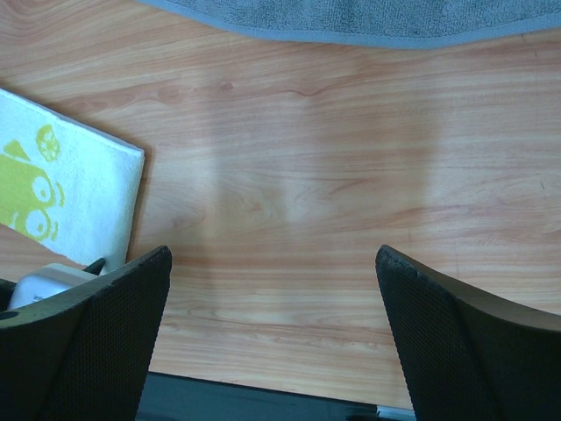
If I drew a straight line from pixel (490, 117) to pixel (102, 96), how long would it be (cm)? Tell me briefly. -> 28.2 centimeters or so.
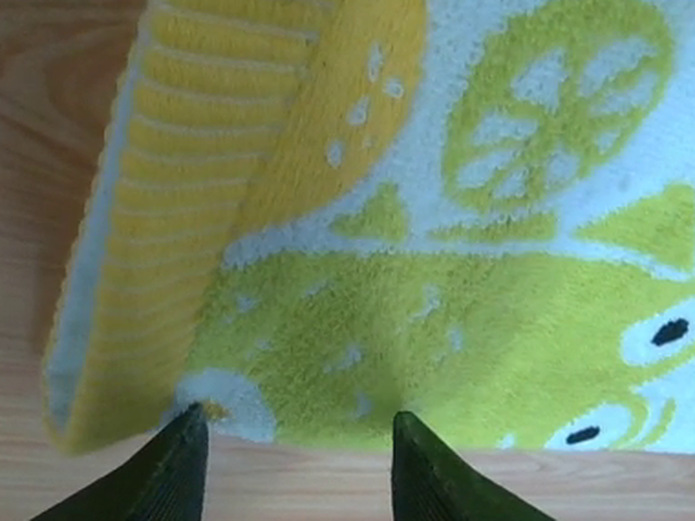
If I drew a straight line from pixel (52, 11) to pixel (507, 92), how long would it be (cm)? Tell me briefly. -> 6.4 centimeters or so.
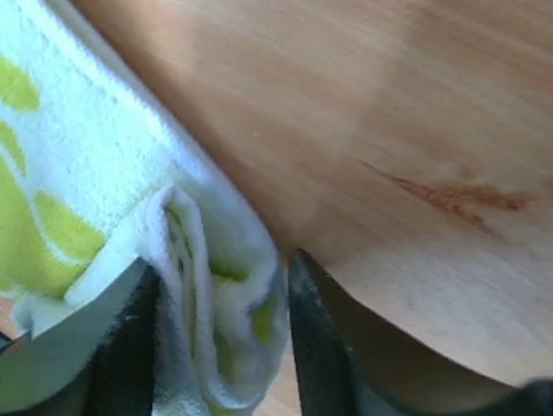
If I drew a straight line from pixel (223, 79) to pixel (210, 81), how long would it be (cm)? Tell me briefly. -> 0.3 centimeters or so.
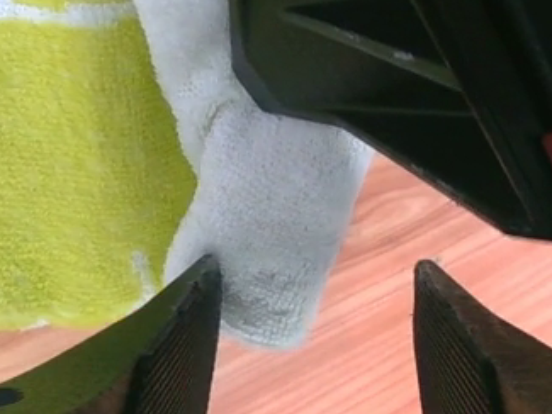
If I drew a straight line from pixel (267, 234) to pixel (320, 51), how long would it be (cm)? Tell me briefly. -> 5.1 centimeters or so.
